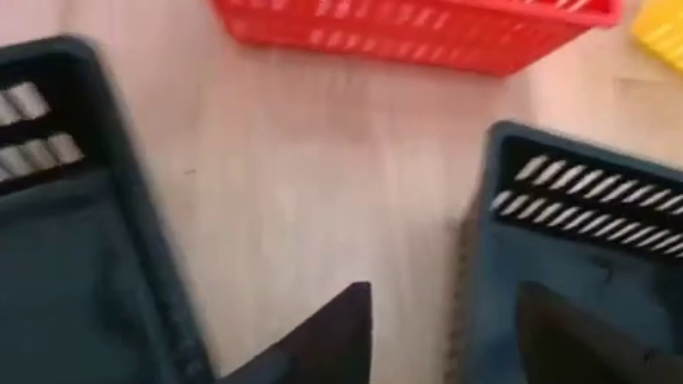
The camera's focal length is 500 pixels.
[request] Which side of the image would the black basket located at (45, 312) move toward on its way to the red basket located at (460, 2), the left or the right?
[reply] Right.
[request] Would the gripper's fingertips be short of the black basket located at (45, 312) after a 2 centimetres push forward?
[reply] Yep.
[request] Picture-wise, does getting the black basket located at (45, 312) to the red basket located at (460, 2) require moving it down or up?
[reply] Up.
